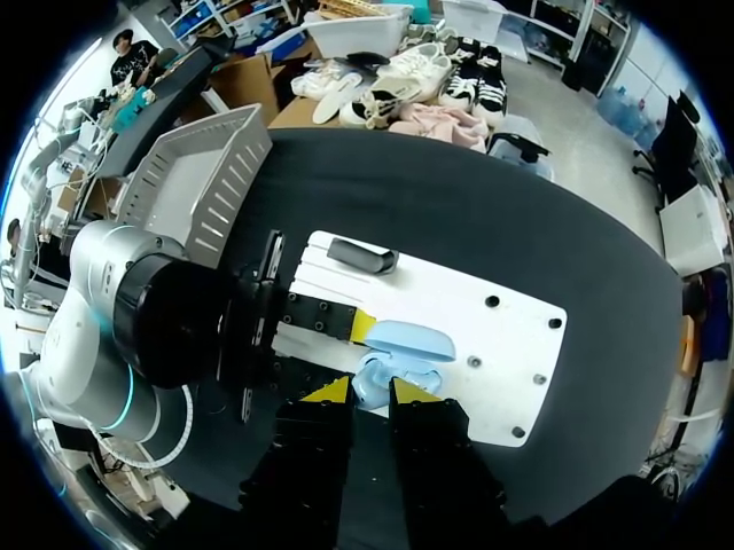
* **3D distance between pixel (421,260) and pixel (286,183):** 21 centimeters
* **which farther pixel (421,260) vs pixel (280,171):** pixel (280,171)
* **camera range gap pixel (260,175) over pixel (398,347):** 18 centimeters
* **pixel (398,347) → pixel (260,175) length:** 32 centimeters
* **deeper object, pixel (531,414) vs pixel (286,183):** pixel (286,183)
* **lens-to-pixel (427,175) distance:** 26 centimeters
